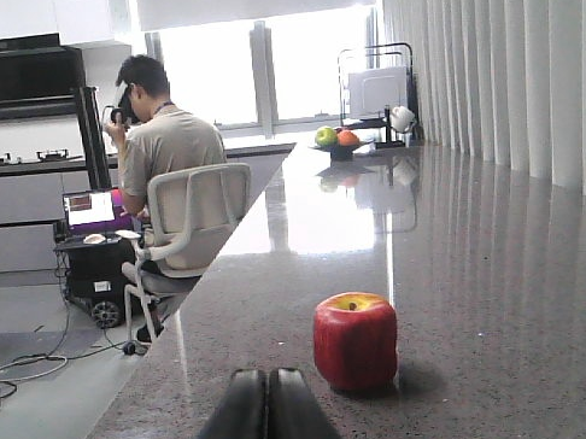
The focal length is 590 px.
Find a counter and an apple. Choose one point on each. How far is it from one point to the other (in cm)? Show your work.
Counter: pixel (510, 403), depth ≈ 41.1 cm
Apple: pixel (355, 343), depth ≈ 42.0 cm
Offset across the image ≈ 11.2 cm
Depth offset = 42.0 − 41.1 = 0.9 cm
Total distance = √(offset across the image² + depth offset²) = √(11.2² + 0.9²) = 11.2 cm
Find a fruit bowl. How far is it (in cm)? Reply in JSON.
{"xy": [338, 139], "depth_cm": 230.0}
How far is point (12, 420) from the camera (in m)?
2.328
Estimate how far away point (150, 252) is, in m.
2.358
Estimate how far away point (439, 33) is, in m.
2.302
